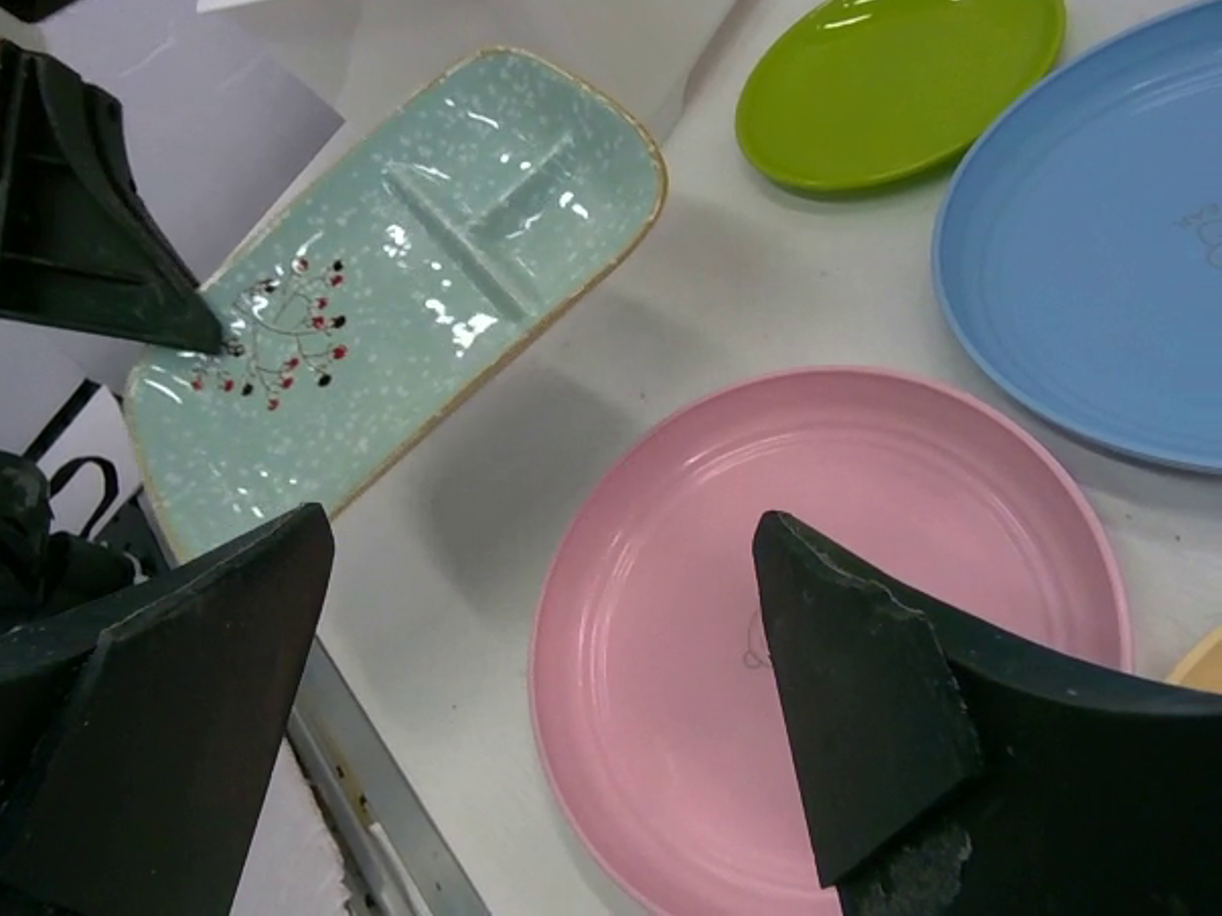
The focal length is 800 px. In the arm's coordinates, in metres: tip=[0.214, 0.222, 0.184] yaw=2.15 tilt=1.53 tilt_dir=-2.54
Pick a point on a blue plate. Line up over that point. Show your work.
Blue plate: at (1101, 248)
Going straight down, the gripper lands at: (807, 746)
Gap right in the picture ≈ 0.143 m
Gap up in the picture ≈ 0.156 m
Picture right, in the arm's axes = (cos(yaw), sin(yaw)) = (cos(2.15), sin(2.15)) = (-0.547, 0.837)
Picture up, in the arm's axes = (-sin(yaw), cos(yaw)) = (-0.837, -0.547)
Move = gap right × picture right + gap up × picture up = 0.143 × (-0.547, 0.837) + 0.156 × (-0.837, -0.547) = (-0.209, 0.034) m
Goal = tip + move = (0.214, 0.222) + (-0.209, 0.034) = (0.005, 0.256) m
Length of the move = √((-0.209)² + 0.034²) = 0.212 m
Lined up to begin with (within 0.02 m)? 0.212 ≥ 0.02, so no
